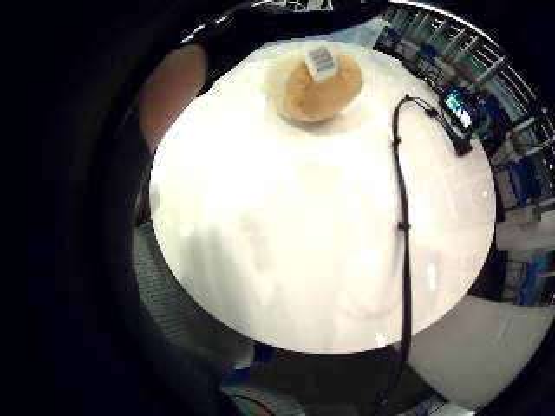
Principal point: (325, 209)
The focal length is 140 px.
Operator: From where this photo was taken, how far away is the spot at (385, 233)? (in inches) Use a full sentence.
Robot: The spot at (385, 233) appears at a camera distance of 6.3 inches.
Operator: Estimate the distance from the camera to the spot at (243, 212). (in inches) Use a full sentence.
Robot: Looking through the camera, the spot at (243, 212) is about 5.6 inches away.
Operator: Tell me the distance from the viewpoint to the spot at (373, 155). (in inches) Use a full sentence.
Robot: The distance between the lens and the spot at (373, 155) is 7.2 inches.
